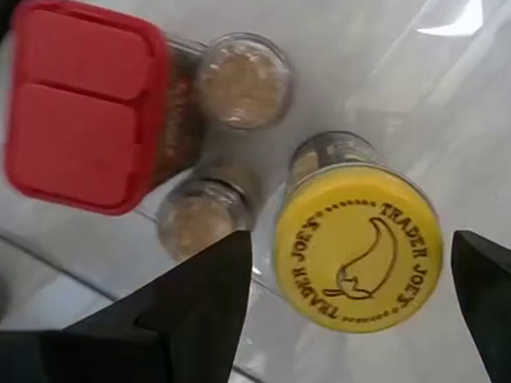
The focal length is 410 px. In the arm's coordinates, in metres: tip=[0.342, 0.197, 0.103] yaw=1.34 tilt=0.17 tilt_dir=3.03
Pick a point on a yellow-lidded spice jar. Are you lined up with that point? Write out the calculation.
Yellow-lidded spice jar: pixel (353, 253)
Where the gripper would land: (355, 248)
Gap right in the picture ≈ -0.001 m
Gap up in the picture ≈ -0.001 m
Picture right, in the arm's axes = (cos(yaw), sin(yaw)) = (cos(1.34), sin(1.34)) = (0.229, 0.973)
Picture up, in the arm's axes = (-sin(yaw), cos(yaw)) = (-0.973, 0.229)
Move = gap right * picture right + gap up * picture up = -0.001 * (0.229, 0.973) + (-0.001) * (-0.973, 0.229) = (0.001, -0.001) m
New position = tip + move = (0.342, 0.197) + (0.001, -0.001) = (0.343, 0.196) m
Length of the move = sqrt(0.001^2 + (-0.001)^2) = 0.001 m
Lined up (within 0.02 m)? 0.001 < 0.02, so yes
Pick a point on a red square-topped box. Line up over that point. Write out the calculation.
Red square-topped box: pixel (81, 99)
Where the gripper would land: (355, 248)
Gap right in the picture ≈ -0.085 m
Gap up in the picture ≈ 0.041 m
Picture right, in the arm's axes = (cos(yaw), sin(yaw)) = (cos(1.34), sin(1.34)) = (0.229, 0.973)
Picture up, in the arm's axes = (-sin(yaw), cos(yaw)) = (-0.973, 0.229)
Move = gap right * picture right + gap up * picture up = -0.085 * (0.229, 0.973) + 0.041 * (-0.973, 0.229) = (-0.059, -0.073) m
New position = tip + move = (0.342, 0.197) + (-0.059, -0.073) = (0.283, 0.124) m
Length of the move = sqrt((-0.059)^2 + (-0.073)^2) = 0.094 m
Lined up before moving (within 0.02 m)? 0.094 >= 0.02, so no
